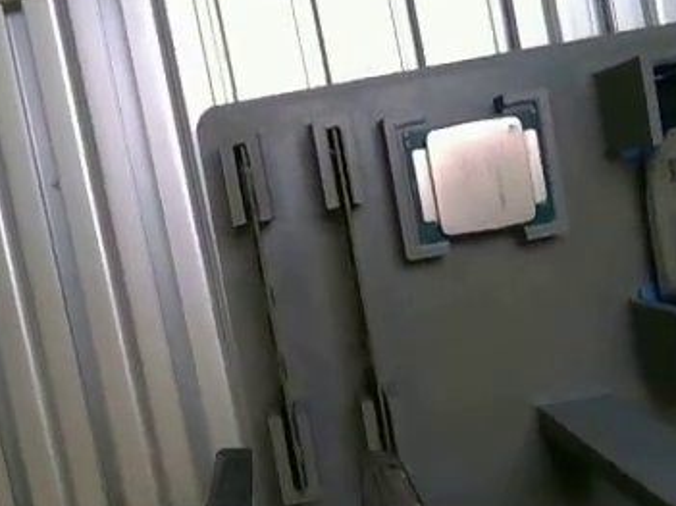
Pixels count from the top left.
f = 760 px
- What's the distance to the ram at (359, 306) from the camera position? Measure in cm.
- 31.1 cm
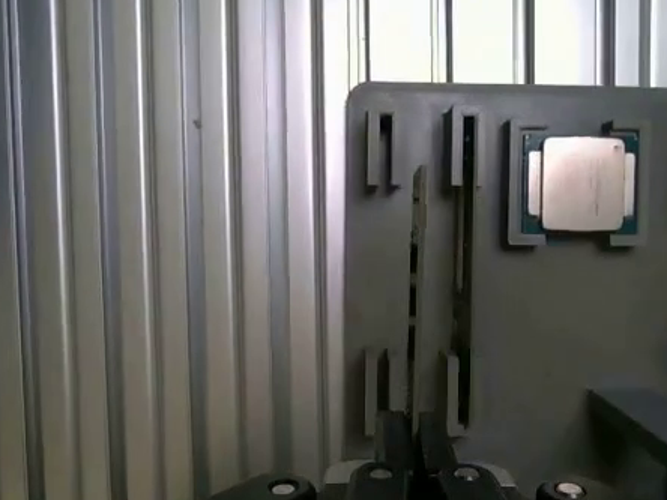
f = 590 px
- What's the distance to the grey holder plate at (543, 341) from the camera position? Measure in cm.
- 27.1 cm
